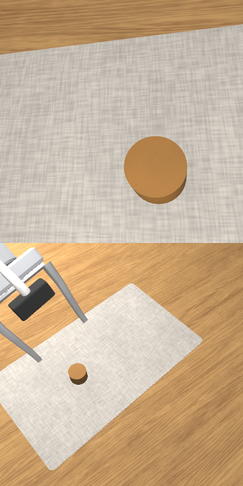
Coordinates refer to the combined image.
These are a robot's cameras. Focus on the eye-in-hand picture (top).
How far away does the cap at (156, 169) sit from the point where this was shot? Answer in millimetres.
~156 millimetres

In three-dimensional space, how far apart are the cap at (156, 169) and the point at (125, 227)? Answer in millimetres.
~43 millimetres

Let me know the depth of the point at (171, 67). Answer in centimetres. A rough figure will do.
~21 centimetres

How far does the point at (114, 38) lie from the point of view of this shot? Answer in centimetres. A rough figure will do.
~23 centimetres

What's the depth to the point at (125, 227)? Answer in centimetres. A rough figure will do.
~17 centimetres

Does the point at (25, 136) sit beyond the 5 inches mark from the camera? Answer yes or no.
Yes

